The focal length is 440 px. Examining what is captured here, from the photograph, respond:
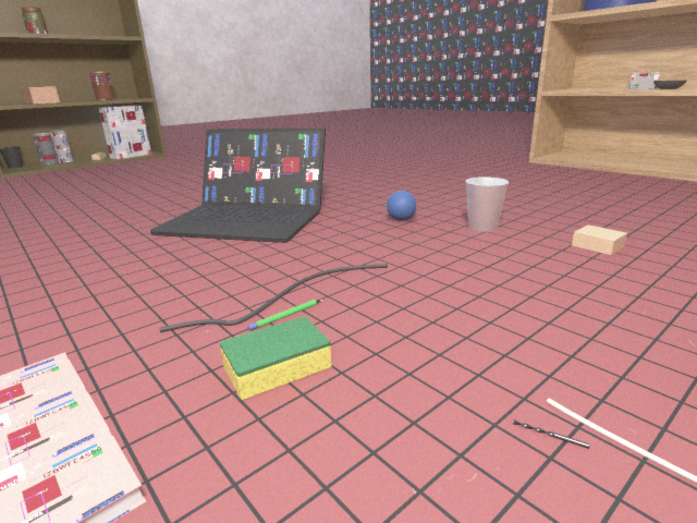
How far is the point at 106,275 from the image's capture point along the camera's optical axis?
2.466ft

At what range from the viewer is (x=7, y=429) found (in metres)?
0.388

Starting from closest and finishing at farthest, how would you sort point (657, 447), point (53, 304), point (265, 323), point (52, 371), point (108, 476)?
point (108, 476)
point (657, 447)
point (52, 371)
point (265, 323)
point (53, 304)

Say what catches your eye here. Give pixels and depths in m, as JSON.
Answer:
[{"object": "cup", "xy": [485, 202], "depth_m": 0.863}, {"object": "pen", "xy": [282, 315], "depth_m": 0.589}]

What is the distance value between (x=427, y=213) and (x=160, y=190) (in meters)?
0.844

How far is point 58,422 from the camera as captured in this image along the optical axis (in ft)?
1.296

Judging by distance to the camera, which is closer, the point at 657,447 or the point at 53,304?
the point at 657,447

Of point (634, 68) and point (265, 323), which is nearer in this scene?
point (265, 323)

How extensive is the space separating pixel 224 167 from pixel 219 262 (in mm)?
412

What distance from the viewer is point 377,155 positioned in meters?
1.849

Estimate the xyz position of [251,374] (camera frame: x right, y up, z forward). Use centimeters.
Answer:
(-9.7, -11.2, 43.6)

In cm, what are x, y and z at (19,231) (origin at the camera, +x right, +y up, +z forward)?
(-75.6, 6.9, 100.5)

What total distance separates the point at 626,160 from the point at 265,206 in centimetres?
121.9

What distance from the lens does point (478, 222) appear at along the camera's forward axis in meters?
0.889

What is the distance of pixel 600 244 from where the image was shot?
764 mm

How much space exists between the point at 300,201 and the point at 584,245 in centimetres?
62.1

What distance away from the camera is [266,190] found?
1.087m

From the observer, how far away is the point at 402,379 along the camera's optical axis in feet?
1.520
